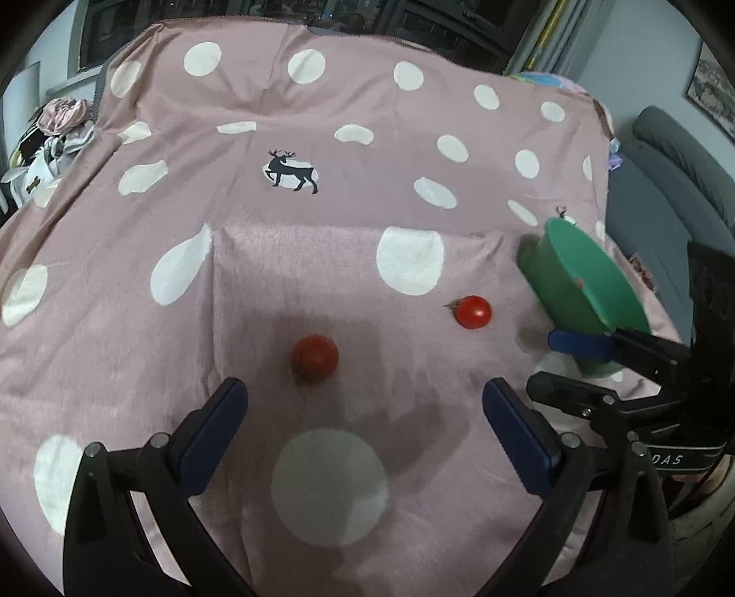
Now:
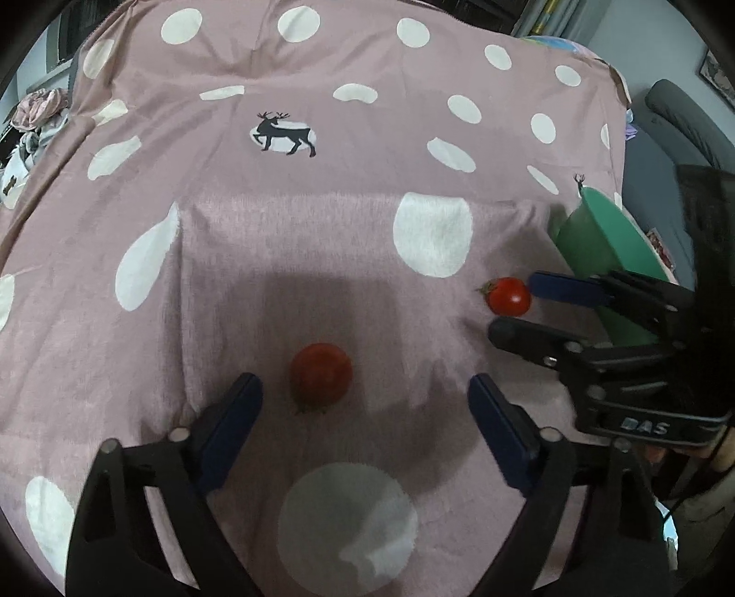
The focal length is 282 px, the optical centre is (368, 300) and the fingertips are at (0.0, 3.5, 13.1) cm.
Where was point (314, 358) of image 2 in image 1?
[311, 345]
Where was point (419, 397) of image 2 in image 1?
[395, 388]
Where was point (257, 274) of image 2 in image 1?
[269, 284]
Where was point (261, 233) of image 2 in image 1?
[273, 253]
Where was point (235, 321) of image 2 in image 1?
[253, 316]
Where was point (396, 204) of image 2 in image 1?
[379, 236]
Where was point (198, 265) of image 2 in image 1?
[226, 273]
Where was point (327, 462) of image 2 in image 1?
[318, 427]
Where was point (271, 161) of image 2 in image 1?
[281, 196]
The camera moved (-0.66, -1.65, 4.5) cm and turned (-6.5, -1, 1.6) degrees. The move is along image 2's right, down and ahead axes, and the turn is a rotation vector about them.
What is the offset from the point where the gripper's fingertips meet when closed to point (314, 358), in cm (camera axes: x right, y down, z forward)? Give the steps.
In image 1: (311, 345)
Lens distortion: small
With the camera's turn undone = (311, 345) rotated by (6.5, 1, -1.6) degrees = (318, 314)
Disparity in y = 314 - 358 = -44 px
Pixels from centre = 314 - 300 = 14 px
Depth = (focal length * move down - pixels from centre * move ahead) / disparity = (282 * (-1.65) - 14 * 4.5) / (-44) = (-465.3 - 63) / (-44) = -528.3 / (-44) = 12.0 cm
Right of the camera = (x - centre x) * depth / focal length = (314 - 368) * 12.0 / 282 = -2.3 cm
Down from the camera = (y - centre y) * depth / focal length = (358 - 300) * 12.0 / 282 = 2.5 cm
Offset = (right, down, depth) - fingertips = (-2.3, 2.5, 12.0) - (0.0, 3.5, 13.1) = (-2.3, -1.0, -1.1) cm
Would the fingertips close on that exact spot? maybe
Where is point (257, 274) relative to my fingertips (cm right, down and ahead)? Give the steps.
In image 1: (269, 284)
Lens distortion: too large to triangulate
Depth ~ 14.1 cm
Right of the camera ~ -5.9 cm
Down from the camera ~ -1.4 cm
Offset = (right, down, depth) - fingertips = (-5.9, -1.4, 14.1) - (0.0, 3.5, 13.1) = (-5.9, -4.9, 1.0) cm
Would the fingertips close on that exact spot? no
